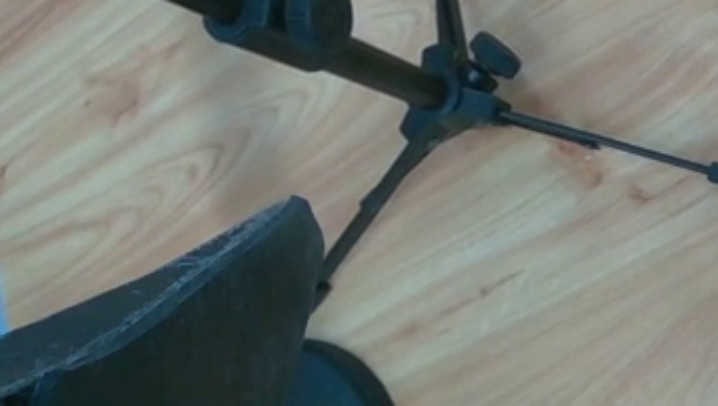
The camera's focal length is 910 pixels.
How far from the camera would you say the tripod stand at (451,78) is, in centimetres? 34.6cm
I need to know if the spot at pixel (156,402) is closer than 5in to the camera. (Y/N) Y
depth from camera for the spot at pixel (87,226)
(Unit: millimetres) 514mm
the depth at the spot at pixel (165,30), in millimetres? 500mm
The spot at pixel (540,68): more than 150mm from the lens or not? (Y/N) Y
